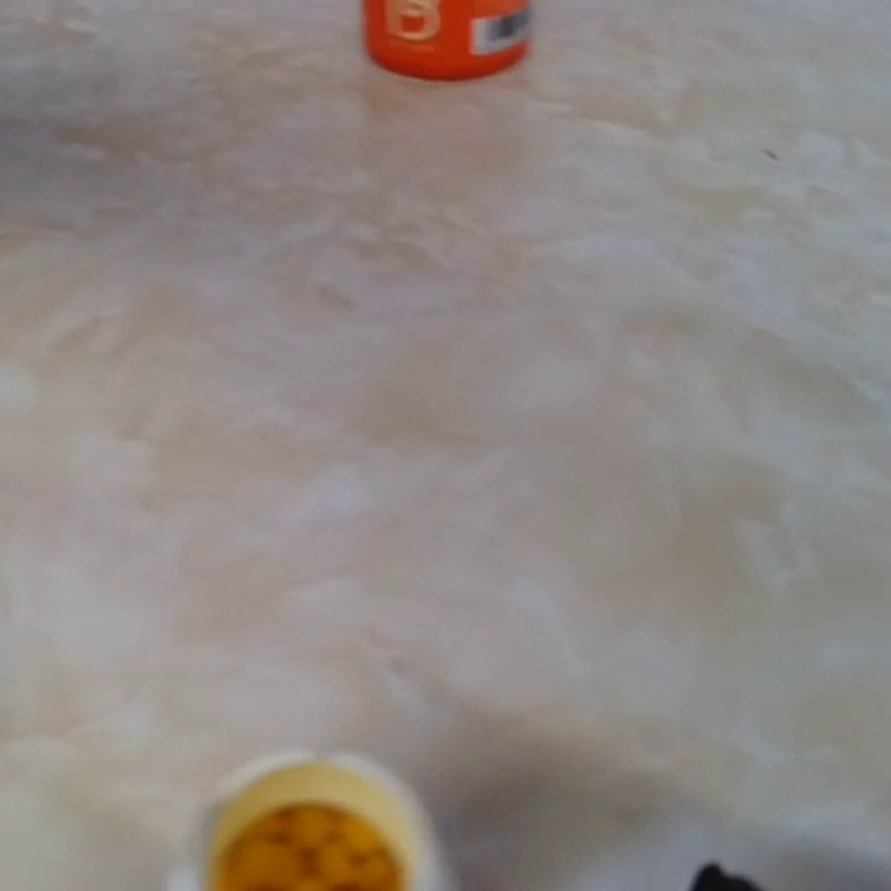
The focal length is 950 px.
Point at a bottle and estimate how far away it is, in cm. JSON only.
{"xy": [420, 38], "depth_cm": 25.7}
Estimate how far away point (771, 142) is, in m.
0.24
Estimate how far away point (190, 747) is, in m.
0.14
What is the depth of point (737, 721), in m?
0.13
